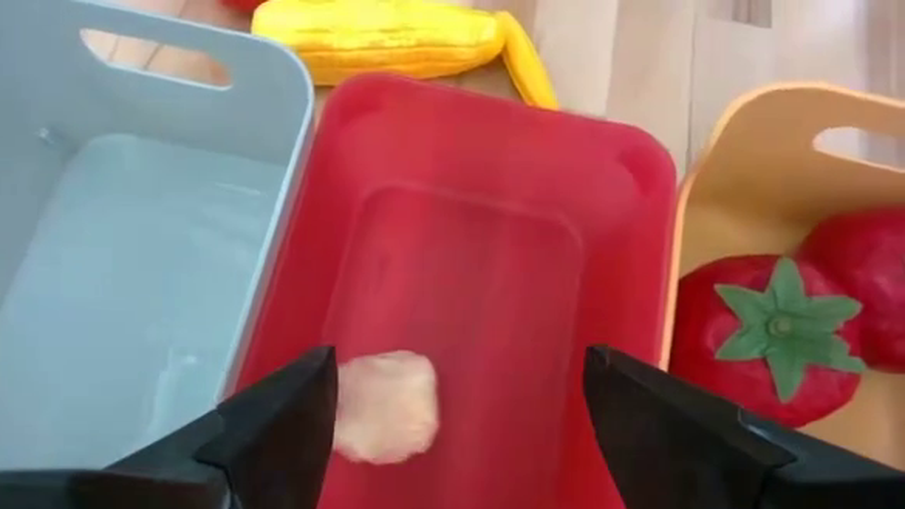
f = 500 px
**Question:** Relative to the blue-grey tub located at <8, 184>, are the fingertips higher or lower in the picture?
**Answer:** The fingertips are lower in the picture.

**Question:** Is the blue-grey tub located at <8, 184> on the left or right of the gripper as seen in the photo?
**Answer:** left

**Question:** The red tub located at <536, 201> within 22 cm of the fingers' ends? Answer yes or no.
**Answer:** yes

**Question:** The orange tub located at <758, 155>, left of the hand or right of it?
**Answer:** Right, as far as I can tell.

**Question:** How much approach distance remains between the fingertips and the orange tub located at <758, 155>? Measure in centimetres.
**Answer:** The orange tub located at <758, 155>: 10.6 cm.

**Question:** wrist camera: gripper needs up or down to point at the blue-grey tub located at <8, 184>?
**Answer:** That's a move up.

